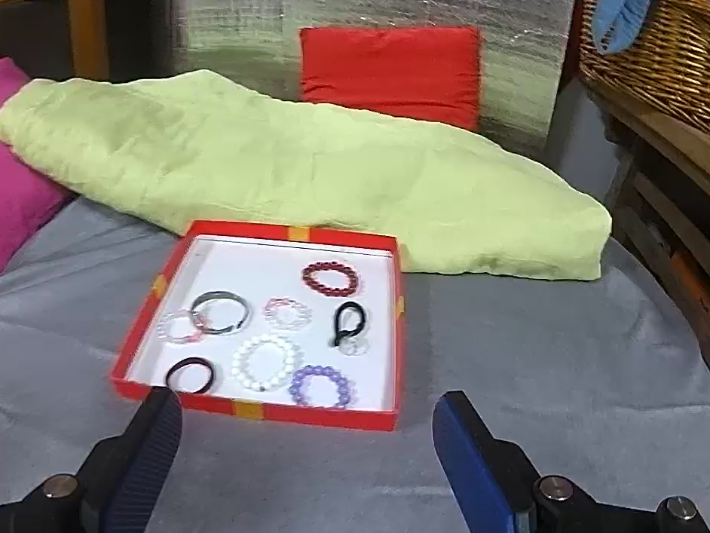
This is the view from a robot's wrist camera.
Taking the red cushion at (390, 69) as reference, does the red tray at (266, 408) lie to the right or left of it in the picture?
Left.
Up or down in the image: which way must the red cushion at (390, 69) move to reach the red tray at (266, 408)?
Down.
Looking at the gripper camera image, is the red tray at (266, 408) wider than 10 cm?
Yes.
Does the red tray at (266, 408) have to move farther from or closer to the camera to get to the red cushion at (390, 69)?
Farther.
